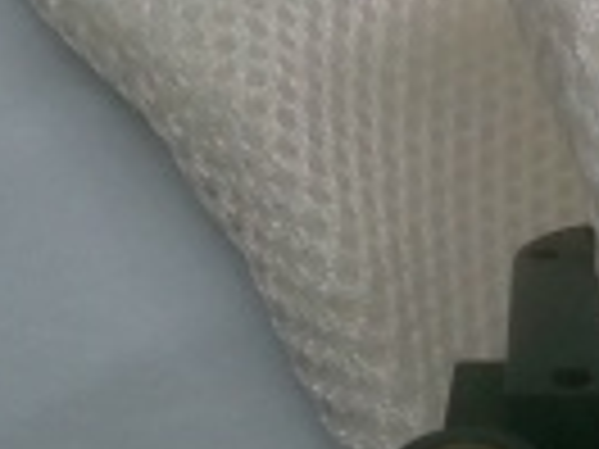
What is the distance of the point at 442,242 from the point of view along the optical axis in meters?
0.12

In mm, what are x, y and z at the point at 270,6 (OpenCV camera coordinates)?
(-3, -31, 145)

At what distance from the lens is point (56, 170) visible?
0.15 meters

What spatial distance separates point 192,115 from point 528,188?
4.4 cm

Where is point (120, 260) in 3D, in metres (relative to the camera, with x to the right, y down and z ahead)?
(-0.024, 0.005, 0.148)

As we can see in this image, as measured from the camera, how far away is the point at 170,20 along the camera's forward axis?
0.14 meters

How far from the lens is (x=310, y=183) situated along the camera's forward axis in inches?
5.03

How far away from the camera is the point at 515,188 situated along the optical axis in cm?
12.9

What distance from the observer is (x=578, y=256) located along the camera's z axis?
0.317 ft

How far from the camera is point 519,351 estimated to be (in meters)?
0.08

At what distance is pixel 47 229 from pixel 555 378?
92 millimetres

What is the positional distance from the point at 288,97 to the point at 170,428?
0.153ft

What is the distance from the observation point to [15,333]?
0.14m

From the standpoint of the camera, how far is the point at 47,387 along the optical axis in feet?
0.46

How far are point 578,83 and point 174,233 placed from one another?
0.07m

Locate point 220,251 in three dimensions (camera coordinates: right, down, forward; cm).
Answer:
(-1.0, 0.4, 14.9)
